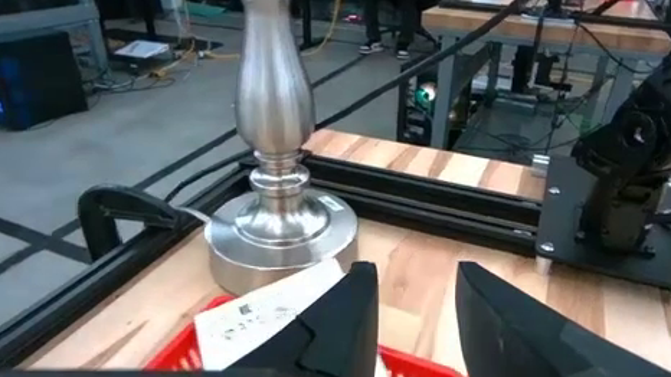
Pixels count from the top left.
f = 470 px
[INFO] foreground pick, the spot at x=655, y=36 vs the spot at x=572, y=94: spot at x=655, y=36
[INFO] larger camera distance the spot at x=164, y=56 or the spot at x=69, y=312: spot at x=164, y=56
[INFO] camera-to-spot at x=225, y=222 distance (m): 0.40
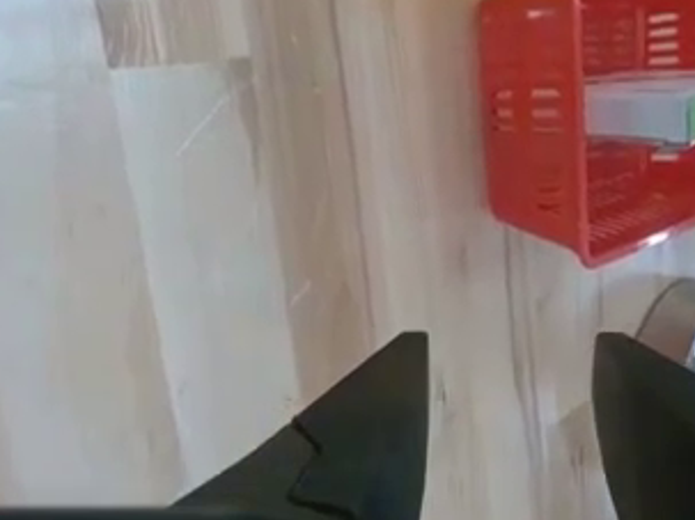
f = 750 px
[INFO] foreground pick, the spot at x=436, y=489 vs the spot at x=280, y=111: spot at x=280, y=111
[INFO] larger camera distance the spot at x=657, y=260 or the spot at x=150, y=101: spot at x=657, y=260
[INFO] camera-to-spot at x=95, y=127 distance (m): 0.21
